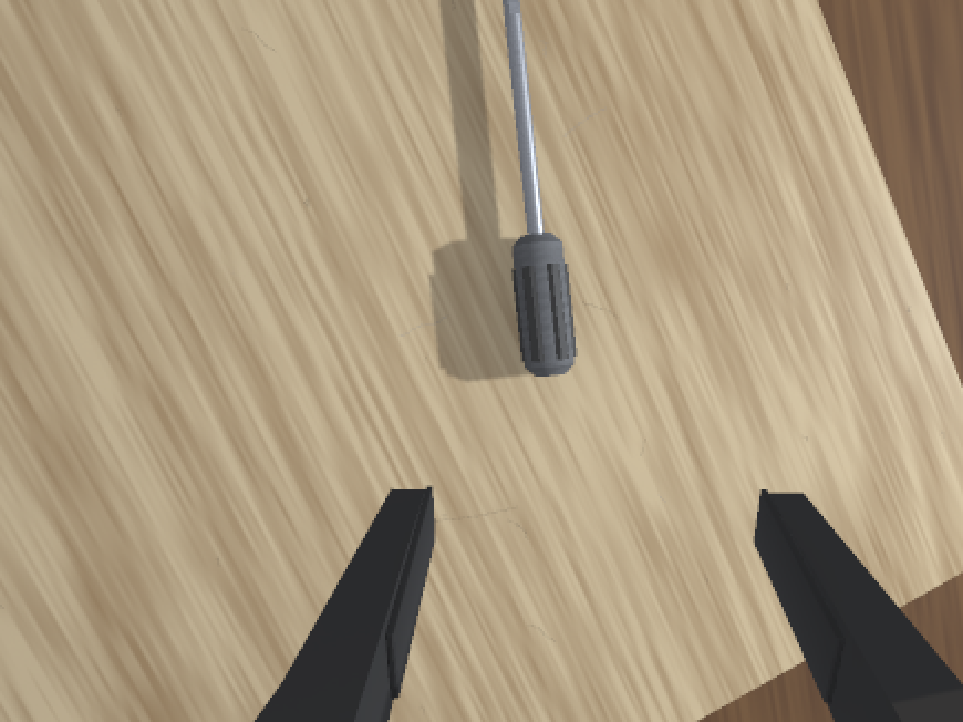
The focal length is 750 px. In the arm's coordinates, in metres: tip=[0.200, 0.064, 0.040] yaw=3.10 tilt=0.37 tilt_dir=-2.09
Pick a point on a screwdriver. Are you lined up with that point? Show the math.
Screwdriver: pixel (536, 249)
Spot straight below the gripper: (506, 426)
Gap right in the image ≈ 0.007 m
Gap up in the image ≈ 0.058 m
Image right, in the arm's axes = (cos(yaw), sin(yaw)) = (cos(3.10), sin(3.10)) = (-0.999, 0.042)
Image up, in the arm's axes = (-sin(yaw), cos(yaw)) = (-0.042, -0.999)
Move = gap right · image right + gap up · image up = 0.007 · (-0.999, 0.042) + 0.058 · (-0.042, -0.999) = (-0.009, -0.058) m
New position = tip + move = (0.200, 0.064) + (-0.009, -0.058) = (0.191, 0.006) m
Length of the move = √((-0.009)² + (-0.058)²) = 0.059 m
Lined up (within 0.02 m)? 0.059 ≥ 0.02, so no
